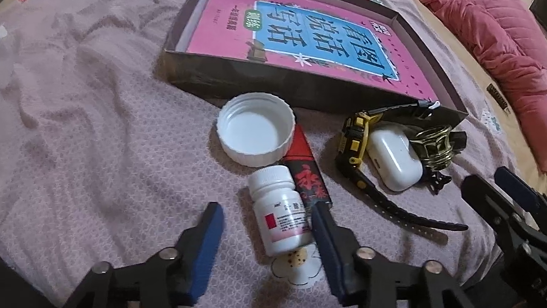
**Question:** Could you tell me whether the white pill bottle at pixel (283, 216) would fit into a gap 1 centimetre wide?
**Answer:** nope

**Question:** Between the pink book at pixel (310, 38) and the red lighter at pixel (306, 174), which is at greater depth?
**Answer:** the pink book

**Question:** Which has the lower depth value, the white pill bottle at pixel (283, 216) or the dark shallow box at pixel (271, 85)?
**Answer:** the white pill bottle

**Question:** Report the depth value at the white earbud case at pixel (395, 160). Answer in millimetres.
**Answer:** 169 millimetres

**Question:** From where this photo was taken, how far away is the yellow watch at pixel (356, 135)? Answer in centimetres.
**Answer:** 15.2 centimetres

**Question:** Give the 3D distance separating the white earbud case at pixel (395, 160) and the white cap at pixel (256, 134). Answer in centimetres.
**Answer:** 11.1 centimetres

